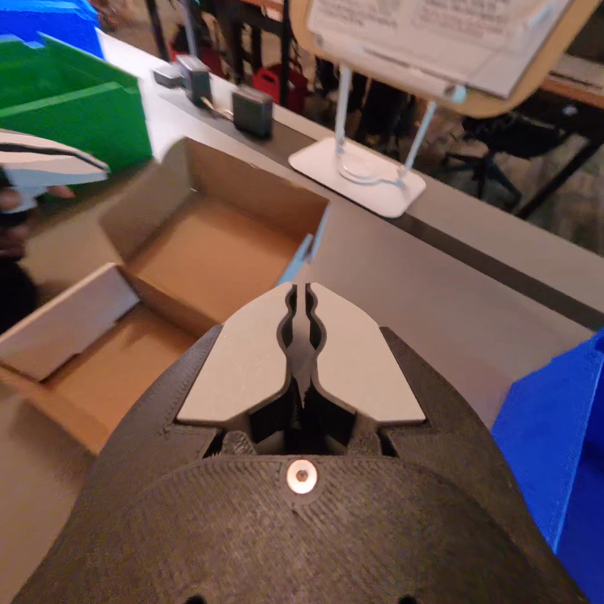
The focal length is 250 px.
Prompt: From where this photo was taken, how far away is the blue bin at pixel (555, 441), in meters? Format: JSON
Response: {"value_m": 0.156}

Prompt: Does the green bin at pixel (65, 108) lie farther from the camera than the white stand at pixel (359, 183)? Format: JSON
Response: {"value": false}

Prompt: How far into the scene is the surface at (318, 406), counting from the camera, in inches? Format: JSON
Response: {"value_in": 2.8}

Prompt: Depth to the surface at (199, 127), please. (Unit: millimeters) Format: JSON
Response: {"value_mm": 497}

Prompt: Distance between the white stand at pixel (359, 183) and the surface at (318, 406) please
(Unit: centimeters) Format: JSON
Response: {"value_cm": 45.4}

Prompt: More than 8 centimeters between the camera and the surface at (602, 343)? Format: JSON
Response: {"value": true}

